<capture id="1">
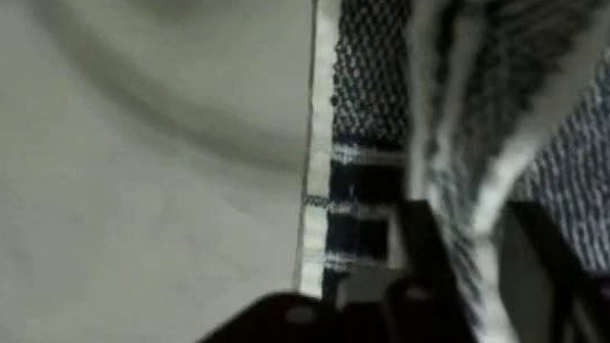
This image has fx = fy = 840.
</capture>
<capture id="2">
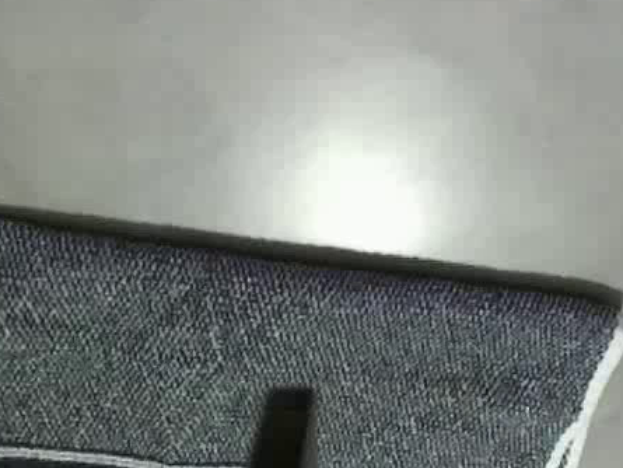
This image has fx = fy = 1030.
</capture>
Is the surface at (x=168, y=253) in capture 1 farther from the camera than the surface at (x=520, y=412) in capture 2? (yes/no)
No.
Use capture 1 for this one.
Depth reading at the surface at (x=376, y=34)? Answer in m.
0.251 metres.
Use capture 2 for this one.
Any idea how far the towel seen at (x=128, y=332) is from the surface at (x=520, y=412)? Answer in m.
0.194 metres.
